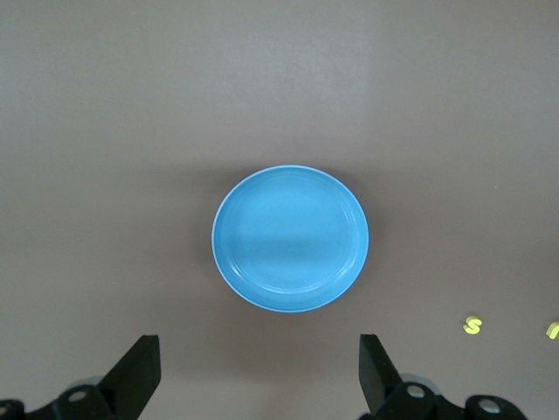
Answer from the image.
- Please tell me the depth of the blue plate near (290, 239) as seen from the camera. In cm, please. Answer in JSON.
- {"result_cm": 44.5}
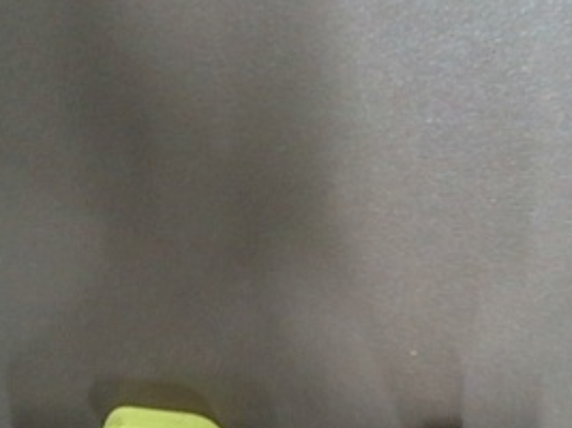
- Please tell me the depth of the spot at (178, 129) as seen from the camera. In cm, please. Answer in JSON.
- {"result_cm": 14.1}
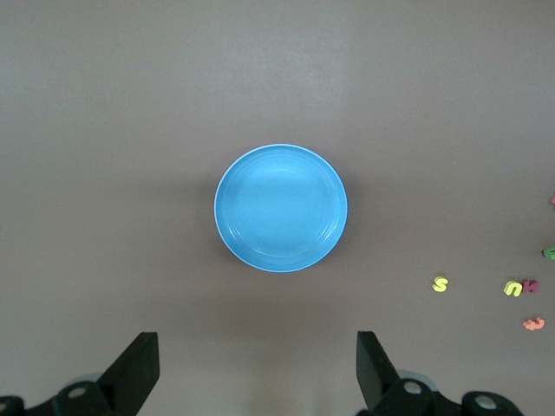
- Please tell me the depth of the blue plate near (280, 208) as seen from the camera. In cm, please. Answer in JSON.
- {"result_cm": 51.7}
